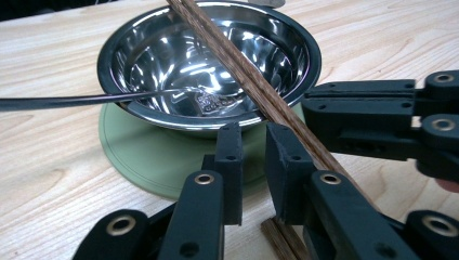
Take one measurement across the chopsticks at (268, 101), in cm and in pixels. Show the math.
Physical size ~ 1.0 cm
Edges: (260, 109), (277, 94)
Size in the image = sqrt((277 - 260)**2 + (109 - 94)**2) = 23 px
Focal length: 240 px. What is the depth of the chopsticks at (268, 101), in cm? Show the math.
Distance = focal length * physical size / size in the image = 240 * 1.0 / 23 = 10.4 cm
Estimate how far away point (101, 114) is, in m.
0.177
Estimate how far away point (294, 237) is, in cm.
12.1
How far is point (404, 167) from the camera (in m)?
0.156
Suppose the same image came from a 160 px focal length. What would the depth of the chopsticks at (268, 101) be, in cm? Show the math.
Distance = focal length * physical size / size in the image = 160 * 1.0 / 23 = 7.0 cm
